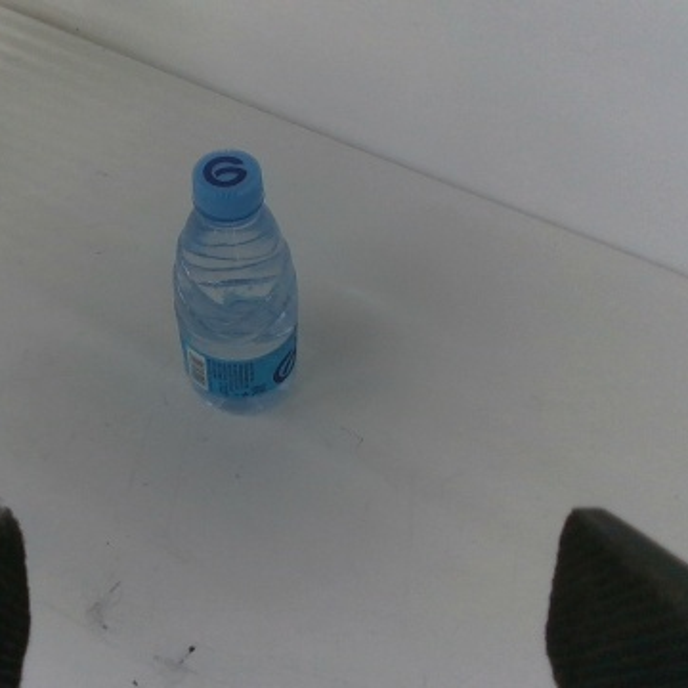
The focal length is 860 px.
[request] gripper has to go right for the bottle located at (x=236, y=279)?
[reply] Nope.
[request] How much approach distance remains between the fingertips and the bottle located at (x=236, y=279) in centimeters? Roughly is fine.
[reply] 29 cm.
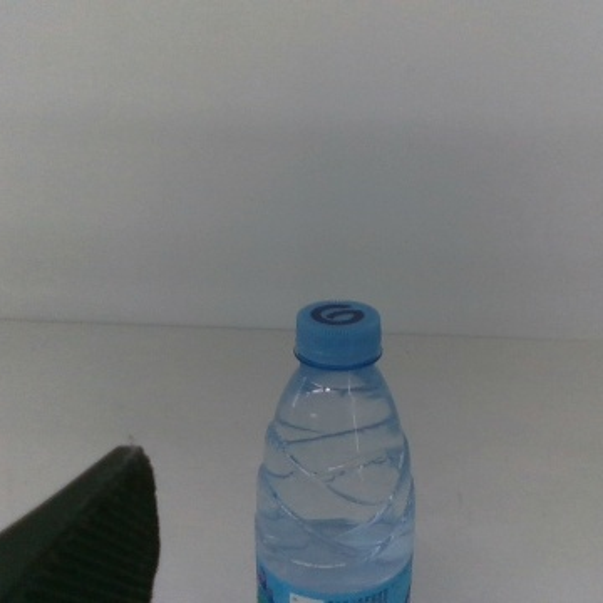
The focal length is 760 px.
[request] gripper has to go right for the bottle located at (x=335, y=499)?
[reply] Nope.
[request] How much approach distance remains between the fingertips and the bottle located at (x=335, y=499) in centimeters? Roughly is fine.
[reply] 13 cm.
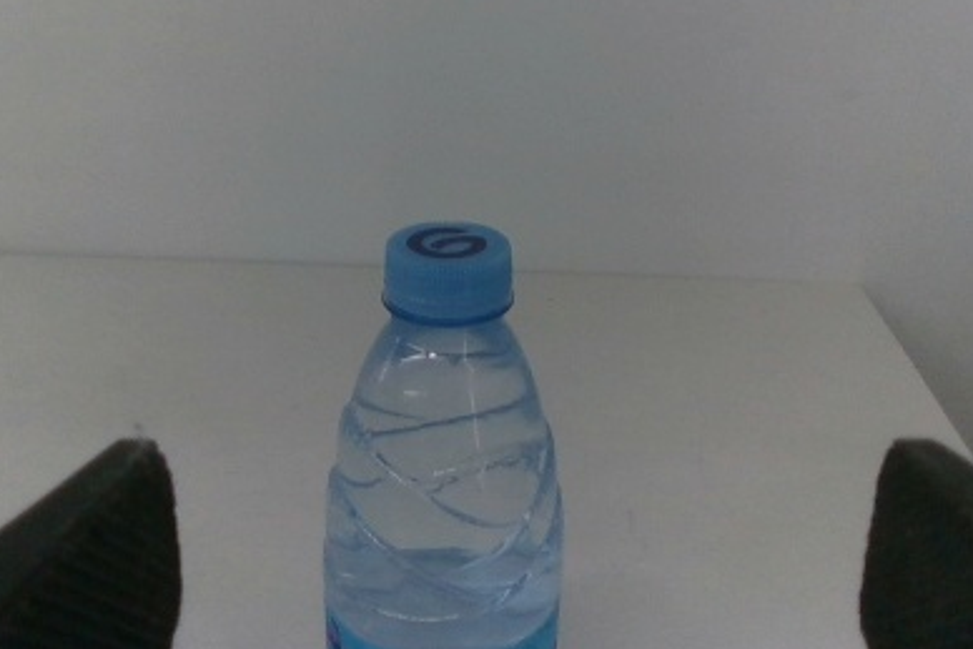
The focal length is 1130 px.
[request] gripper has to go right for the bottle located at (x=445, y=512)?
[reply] Nope.
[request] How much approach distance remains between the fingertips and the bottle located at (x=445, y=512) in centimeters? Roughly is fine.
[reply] 13 cm.
